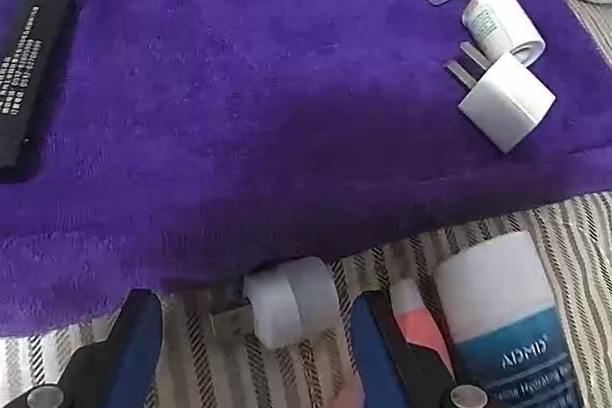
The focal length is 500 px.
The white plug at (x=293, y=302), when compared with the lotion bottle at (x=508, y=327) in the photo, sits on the left.
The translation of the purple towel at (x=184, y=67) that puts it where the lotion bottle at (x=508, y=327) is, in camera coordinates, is 3.9 inches to the right, 3.3 inches down and 2.0 inches back.
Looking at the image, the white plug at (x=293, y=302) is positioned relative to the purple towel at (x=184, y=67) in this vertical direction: down.
